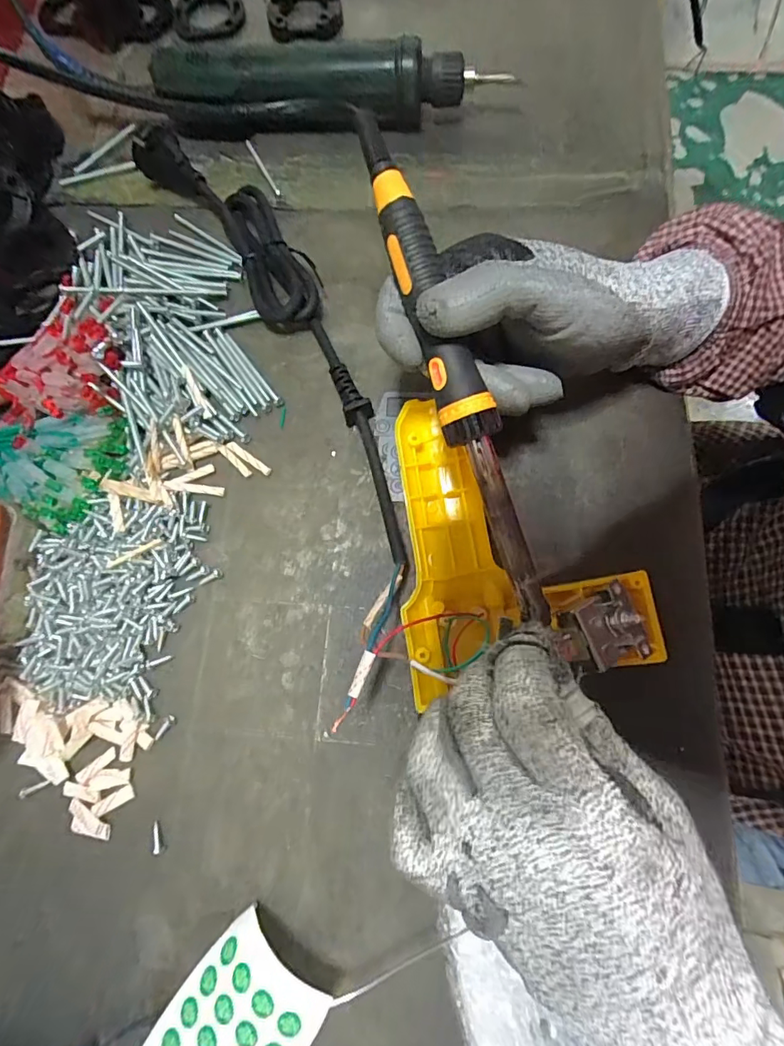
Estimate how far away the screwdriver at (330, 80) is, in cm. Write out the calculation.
Opposite edges: (155, 90), (515, 80)
True size parallel to the image plane ≈ 25.0 cm
Apparent size = √((515 - 155)² + (90 - 80)²) = 360 px
Focal length ≈ 480 px
Distance from the camera = focal length × true size / apparent size = 480 × 25.0 / 360 = 33.3 cm
